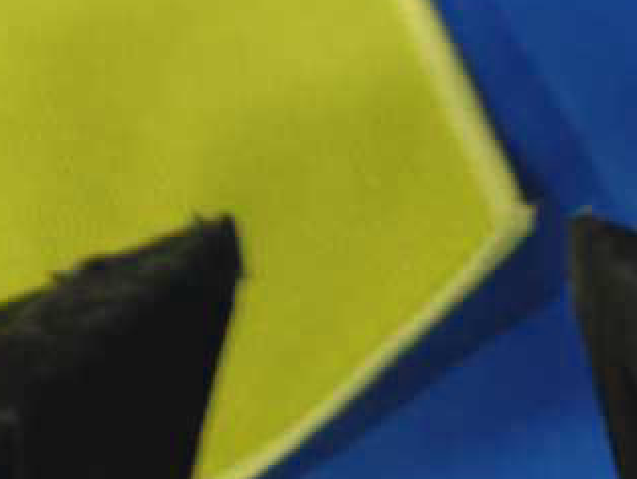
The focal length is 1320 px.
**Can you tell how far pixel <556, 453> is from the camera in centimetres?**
24.5

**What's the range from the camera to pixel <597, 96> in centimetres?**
26.4

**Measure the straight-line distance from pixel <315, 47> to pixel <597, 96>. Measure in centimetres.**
5.9

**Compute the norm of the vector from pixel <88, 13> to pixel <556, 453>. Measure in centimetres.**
13.4

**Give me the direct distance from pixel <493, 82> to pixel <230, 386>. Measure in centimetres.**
8.1

